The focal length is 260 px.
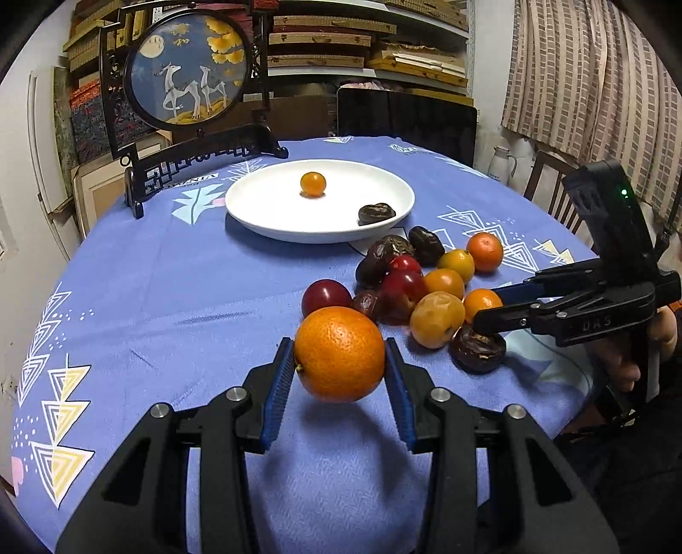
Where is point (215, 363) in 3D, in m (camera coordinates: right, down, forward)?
(-0.088, 0.060, 0.169)

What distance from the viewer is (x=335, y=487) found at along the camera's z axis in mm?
104

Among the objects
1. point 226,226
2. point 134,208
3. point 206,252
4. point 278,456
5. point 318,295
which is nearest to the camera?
point 278,456

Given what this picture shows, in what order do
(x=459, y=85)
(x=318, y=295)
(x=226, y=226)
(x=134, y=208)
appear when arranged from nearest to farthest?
1. (x=318, y=295)
2. (x=226, y=226)
3. (x=134, y=208)
4. (x=459, y=85)

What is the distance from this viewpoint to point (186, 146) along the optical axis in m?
0.44

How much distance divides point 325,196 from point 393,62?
1.30 metres

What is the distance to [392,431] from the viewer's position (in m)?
0.13

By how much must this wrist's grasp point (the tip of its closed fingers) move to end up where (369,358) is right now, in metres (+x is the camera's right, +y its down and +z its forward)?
(0.013, -0.004, -0.029)

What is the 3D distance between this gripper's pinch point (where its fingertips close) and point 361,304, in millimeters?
48

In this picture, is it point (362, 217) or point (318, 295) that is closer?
point (318, 295)

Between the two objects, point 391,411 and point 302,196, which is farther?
point 302,196

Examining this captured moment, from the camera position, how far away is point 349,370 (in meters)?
0.10

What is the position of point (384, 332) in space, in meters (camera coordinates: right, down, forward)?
(0.036, 0.040, 0.196)

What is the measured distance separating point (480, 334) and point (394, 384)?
0.11 meters

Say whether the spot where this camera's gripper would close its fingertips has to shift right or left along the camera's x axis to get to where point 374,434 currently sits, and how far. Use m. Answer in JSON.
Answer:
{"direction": "right", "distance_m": 0.021}

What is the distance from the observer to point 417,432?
0.209 feet

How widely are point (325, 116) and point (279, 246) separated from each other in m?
1.22

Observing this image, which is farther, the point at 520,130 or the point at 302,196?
the point at 520,130

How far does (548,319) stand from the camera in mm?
118

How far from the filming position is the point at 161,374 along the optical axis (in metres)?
0.15

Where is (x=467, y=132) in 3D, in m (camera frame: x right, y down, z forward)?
(0.863, -0.980, 1.379)

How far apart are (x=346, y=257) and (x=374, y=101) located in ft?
4.15

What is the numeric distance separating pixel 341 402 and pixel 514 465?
0.250 ft

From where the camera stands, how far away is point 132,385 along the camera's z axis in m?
0.14

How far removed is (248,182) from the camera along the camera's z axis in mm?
365

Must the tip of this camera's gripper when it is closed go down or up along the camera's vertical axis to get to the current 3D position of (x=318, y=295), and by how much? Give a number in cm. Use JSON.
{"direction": "up", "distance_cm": 2.4}

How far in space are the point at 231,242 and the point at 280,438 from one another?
0.758 feet
